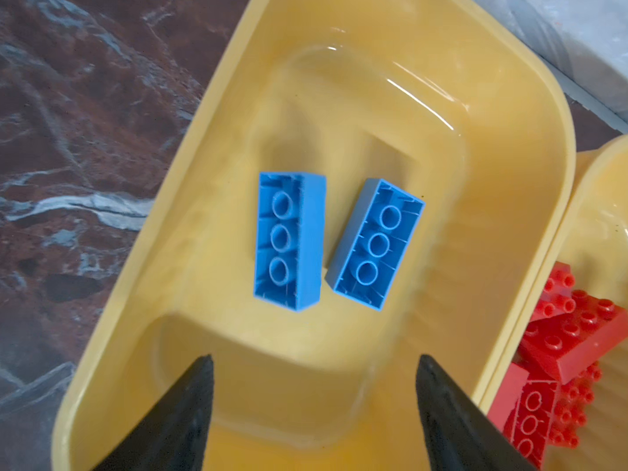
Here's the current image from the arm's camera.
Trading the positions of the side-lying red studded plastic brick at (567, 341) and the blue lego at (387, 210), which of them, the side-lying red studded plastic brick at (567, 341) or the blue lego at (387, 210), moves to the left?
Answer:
the side-lying red studded plastic brick
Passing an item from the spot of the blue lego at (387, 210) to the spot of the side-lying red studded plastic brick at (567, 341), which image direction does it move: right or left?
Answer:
right
